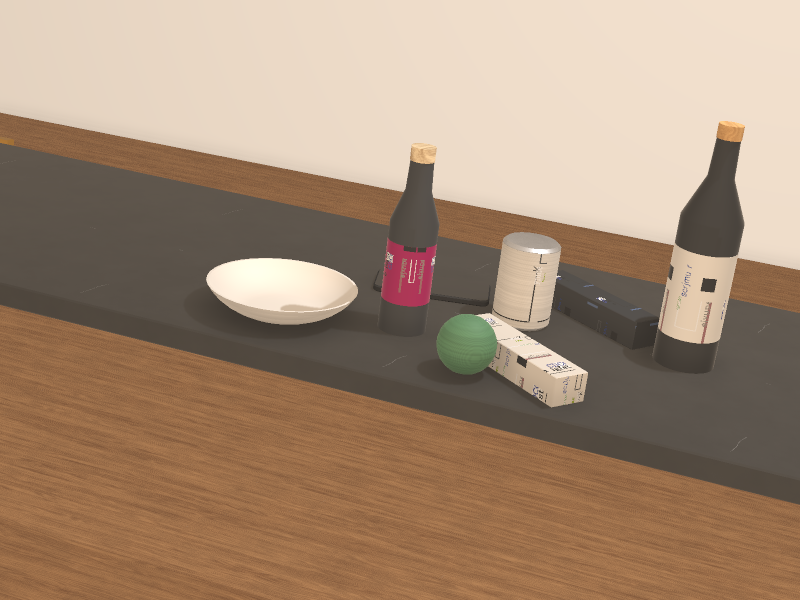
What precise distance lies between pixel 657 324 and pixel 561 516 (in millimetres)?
1439

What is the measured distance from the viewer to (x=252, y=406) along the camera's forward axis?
337.9 cm

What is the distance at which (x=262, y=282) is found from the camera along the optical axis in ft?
5.56

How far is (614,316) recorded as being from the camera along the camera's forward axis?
167.5 centimetres

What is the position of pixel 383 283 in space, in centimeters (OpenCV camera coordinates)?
(-2.0, -2.0, 160.9)

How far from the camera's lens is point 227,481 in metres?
3.00

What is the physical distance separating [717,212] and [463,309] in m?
0.36

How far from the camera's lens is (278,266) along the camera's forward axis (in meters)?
1.71

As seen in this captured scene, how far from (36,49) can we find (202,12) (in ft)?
2.66

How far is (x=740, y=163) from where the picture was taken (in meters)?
4.98

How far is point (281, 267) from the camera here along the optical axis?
1.71 metres

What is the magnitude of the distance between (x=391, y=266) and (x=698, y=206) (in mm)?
369

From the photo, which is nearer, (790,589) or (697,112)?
(790,589)

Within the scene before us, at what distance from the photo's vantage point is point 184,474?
118.48 inches

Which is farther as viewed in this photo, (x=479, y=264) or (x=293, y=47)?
(x=293, y=47)

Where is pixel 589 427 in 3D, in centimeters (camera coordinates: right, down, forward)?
(20.5, 13.8, 143.1)

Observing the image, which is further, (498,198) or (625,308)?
(498,198)
